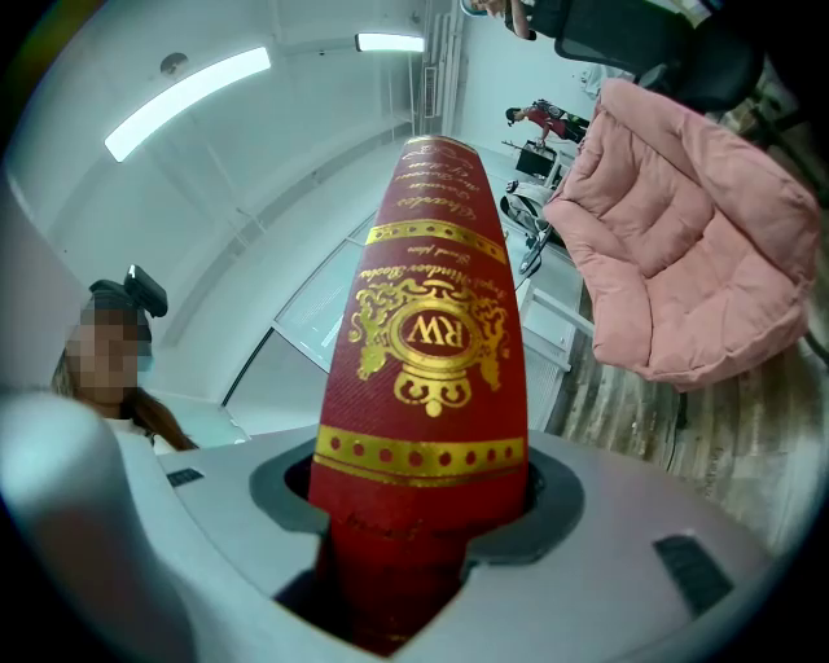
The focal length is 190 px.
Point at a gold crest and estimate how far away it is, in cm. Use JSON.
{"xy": [442, 330], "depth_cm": 6.4}
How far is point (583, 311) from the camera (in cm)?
136.4
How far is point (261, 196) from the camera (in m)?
1.555
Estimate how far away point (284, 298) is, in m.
1.601
